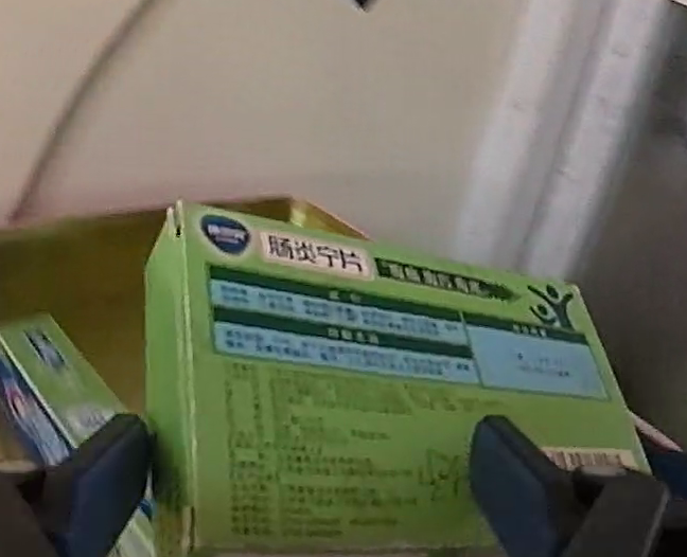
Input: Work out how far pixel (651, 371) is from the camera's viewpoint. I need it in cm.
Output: 56.7 centimetres.
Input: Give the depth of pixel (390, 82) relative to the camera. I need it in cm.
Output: 50.8 centimetres.
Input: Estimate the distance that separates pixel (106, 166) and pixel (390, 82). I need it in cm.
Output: 19.9 centimetres.
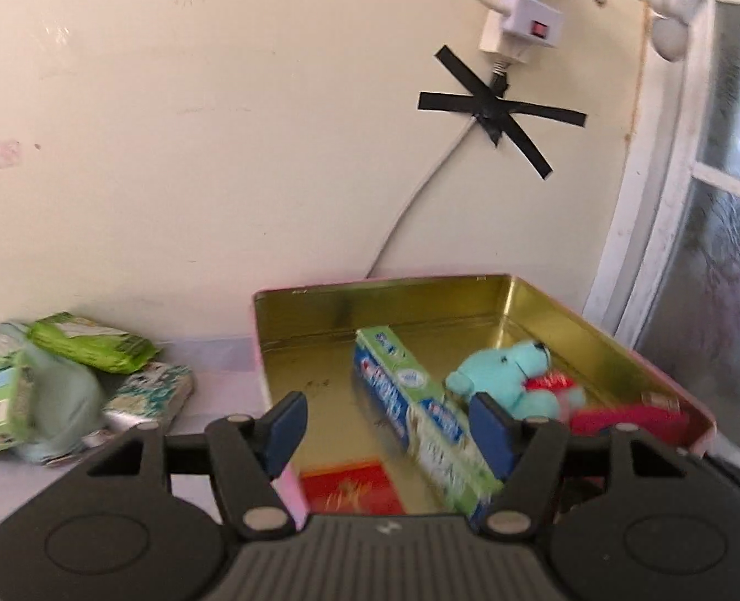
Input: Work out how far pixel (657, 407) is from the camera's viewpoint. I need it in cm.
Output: 23.1 centimetres.
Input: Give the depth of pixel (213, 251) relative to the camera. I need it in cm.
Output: 36.5 centimetres.
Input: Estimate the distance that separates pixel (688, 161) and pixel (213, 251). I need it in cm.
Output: 58.3 centimetres.
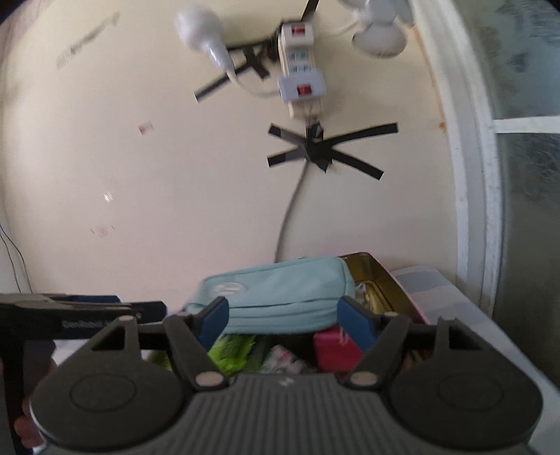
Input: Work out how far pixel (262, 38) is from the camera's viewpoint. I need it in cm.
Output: 33.7 centimetres.
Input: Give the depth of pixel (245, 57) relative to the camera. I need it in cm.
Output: 35.3 centimetres.
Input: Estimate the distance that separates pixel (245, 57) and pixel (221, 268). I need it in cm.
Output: 38.3 centimetres.
